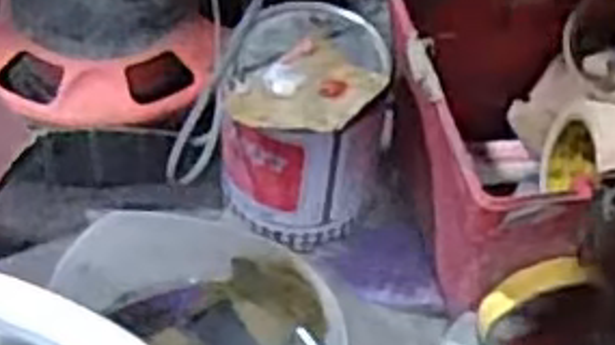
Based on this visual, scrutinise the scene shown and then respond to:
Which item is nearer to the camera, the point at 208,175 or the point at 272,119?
the point at 272,119

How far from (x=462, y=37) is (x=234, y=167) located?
172mm

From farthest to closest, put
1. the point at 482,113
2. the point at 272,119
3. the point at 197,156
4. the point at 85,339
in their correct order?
the point at 482,113, the point at 197,156, the point at 272,119, the point at 85,339

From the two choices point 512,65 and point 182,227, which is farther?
point 512,65

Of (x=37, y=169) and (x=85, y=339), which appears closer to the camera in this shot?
(x=85, y=339)

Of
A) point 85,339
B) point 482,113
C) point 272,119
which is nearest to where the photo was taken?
point 85,339

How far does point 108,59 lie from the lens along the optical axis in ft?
2.598

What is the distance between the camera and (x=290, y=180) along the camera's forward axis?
2.468ft

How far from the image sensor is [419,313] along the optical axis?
2.592 ft

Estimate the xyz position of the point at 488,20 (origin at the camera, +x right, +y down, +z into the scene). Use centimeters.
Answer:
(11.8, -9.9, 80.3)

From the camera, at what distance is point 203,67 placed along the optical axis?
800 millimetres

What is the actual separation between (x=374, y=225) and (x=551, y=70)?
0.159 m

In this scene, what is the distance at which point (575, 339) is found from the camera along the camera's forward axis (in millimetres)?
785

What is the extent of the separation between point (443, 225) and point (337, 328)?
0.108 meters

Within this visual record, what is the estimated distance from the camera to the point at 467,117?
87.0 centimetres

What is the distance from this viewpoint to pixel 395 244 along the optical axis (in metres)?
0.809

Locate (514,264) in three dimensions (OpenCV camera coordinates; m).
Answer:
(0.123, 0.054, 0.733)

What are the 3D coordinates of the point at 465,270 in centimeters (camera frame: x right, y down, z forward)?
(9.7, 6.1, 76.2)

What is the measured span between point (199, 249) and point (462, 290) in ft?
0.552

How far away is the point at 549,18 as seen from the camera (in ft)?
2.677

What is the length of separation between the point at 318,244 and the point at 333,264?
1.6 cm

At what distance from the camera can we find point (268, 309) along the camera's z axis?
0.747 m

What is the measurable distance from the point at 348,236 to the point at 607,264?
0.168 metres
